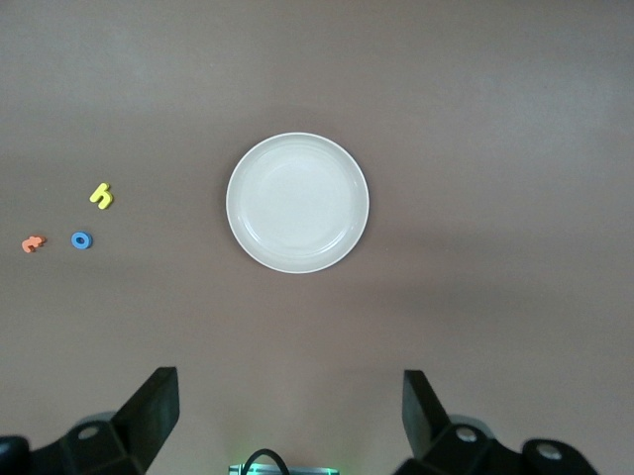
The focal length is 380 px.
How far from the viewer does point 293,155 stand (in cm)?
53.3

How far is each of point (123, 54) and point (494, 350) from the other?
0.704 meters

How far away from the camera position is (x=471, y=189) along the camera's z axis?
1.840ft

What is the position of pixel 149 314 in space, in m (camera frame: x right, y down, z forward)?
(-0.264, 0.116, 0.591)

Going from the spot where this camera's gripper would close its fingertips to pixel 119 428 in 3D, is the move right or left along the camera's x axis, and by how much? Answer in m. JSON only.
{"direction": "left", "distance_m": 0.048}

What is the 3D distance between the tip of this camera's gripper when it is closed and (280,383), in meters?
0.501

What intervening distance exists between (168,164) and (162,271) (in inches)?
6.31

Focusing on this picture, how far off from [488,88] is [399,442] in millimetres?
592

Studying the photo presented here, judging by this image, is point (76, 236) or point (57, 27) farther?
point (76, 236)

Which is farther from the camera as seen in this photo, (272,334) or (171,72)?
(272,334)

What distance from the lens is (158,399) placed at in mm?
128

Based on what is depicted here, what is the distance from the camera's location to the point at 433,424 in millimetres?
113

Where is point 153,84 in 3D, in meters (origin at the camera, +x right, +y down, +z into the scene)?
(-0.222, -0.206, 0.507)

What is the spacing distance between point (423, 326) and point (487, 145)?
29.0cm

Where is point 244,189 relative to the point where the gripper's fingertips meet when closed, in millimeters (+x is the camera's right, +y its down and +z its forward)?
(-94, -129, 371)

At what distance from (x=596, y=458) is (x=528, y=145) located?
1.906ft

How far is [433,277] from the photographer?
59.3cm

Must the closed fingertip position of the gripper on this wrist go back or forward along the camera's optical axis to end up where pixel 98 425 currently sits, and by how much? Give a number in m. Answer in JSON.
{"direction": "back", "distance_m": 0.058}

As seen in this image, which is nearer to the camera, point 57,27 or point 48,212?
point 57,27

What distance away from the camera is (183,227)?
55.9 cm

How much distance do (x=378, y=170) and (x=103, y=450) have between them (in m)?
0.498

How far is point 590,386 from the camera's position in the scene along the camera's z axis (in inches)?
25.53

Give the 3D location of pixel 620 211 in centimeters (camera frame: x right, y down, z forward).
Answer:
(45.8, -4.2, 57.8)

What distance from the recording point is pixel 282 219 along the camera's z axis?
1.826 ft

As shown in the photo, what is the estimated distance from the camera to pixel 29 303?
0.579 metres
